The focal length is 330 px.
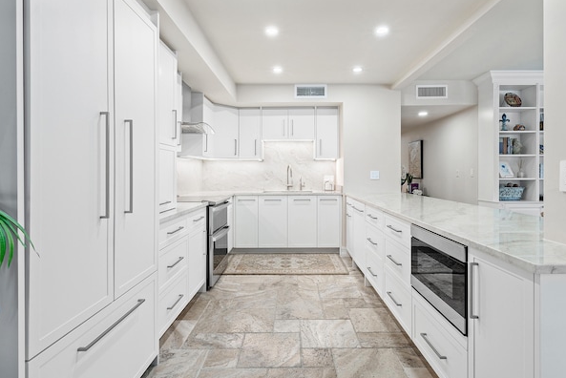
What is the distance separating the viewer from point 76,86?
123cm

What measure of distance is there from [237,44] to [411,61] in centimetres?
208

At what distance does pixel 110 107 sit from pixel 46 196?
1.75 ft

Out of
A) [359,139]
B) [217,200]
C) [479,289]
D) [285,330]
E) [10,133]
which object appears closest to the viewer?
[10,133]

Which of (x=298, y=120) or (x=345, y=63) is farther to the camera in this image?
(x=298, y=120)

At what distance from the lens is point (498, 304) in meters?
1.18

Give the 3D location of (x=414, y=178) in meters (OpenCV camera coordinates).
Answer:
(2.94, -0.25, 7.32)

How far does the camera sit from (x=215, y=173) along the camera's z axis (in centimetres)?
546

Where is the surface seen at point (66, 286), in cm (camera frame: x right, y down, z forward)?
(-76, 34, 118)

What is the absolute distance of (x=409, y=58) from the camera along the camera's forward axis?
379 cm

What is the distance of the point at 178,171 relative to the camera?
4301 mm

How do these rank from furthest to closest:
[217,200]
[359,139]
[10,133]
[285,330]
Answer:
[359,139] → [217,200] → [285,330] → [10,133]

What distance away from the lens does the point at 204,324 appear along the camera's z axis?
2.61 meters

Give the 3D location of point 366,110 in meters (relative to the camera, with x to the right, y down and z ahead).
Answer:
(1.24, -1.16, 4.83)

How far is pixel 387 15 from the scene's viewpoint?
279 centimetres

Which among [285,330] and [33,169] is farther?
[285,330]

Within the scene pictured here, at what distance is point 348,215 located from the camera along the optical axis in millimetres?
4477

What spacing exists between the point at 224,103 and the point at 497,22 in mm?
3504

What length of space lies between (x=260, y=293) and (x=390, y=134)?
304cm

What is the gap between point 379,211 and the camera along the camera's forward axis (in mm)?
2813

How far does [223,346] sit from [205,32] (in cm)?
272

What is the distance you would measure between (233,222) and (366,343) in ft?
9.65

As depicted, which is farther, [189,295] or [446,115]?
[446,115]
